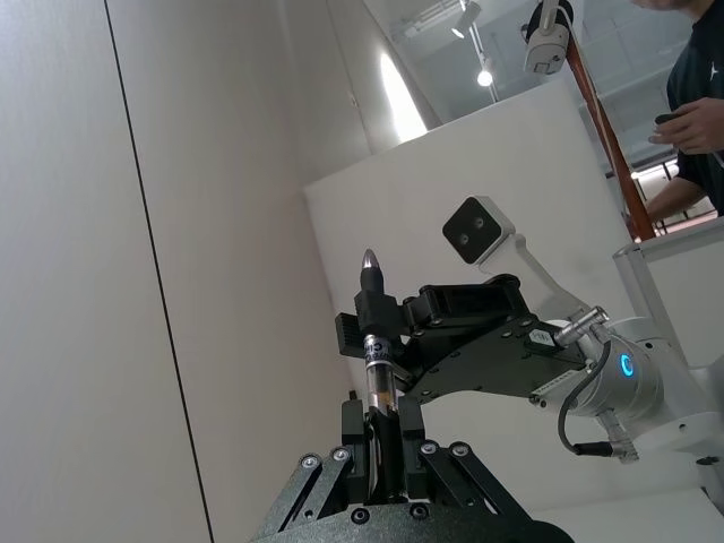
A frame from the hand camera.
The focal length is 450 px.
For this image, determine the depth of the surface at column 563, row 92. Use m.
0.755 m.
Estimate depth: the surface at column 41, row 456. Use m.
0.352 m.
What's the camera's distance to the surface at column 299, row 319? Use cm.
74.0 cm.
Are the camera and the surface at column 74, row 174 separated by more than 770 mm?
Nope.
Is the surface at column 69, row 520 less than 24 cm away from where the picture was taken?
Nope.
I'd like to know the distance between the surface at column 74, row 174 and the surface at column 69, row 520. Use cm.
32.3 cm.
